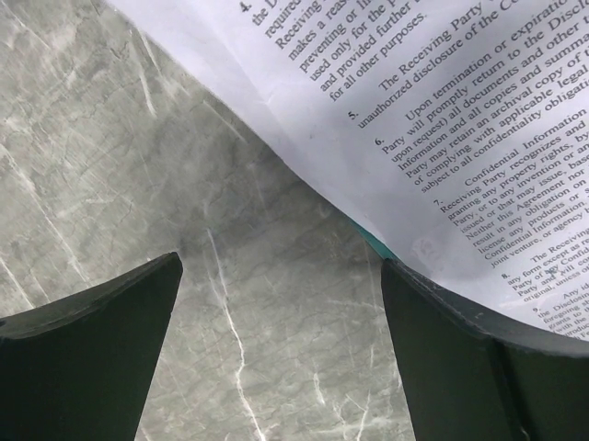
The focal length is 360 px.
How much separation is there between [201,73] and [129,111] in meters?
0.031

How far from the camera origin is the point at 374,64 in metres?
0.112

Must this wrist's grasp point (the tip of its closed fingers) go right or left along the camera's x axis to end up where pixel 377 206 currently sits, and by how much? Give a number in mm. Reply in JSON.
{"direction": "right", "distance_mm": 38}

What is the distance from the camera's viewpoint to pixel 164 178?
14.1 centimetres

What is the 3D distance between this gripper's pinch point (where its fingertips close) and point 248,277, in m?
0.020

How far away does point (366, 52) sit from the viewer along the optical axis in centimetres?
11.1

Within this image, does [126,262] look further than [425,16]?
Yes

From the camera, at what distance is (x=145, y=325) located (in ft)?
0.386

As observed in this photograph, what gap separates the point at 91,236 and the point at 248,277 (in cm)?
7.2

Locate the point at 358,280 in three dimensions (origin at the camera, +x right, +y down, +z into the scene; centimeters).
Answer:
(2.8, 2.5, 15.7)

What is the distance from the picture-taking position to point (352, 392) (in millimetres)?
196

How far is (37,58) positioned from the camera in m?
0.122

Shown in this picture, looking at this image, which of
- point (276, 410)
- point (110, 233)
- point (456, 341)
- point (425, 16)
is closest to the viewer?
point (456, 341)

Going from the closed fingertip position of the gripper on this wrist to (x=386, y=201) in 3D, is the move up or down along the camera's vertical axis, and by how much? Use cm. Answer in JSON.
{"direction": "up", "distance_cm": 2.6}

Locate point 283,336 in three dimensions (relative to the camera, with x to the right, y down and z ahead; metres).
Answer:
(-0.005, 0.057, 0.179)

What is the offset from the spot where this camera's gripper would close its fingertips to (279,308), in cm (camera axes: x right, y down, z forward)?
(-0.1, 2.3, 2.0)

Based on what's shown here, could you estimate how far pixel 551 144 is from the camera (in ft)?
0.391

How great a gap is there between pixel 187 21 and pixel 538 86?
111 millimetres

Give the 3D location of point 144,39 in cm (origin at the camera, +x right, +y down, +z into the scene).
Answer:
(-4.8, -5.9, 11.5)

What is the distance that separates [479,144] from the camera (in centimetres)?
12.2

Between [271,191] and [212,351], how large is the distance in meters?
0.101

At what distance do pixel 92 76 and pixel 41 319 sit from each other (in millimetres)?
85

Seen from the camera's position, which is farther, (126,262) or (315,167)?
(126,262)

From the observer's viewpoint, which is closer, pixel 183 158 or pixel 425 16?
pixel 425 16

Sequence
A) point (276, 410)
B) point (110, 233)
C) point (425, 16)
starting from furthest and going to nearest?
point (276, 410) > point (110, 233) > point (425, 16)

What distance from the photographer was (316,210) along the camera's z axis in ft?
0.464

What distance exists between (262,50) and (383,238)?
8.2 cm
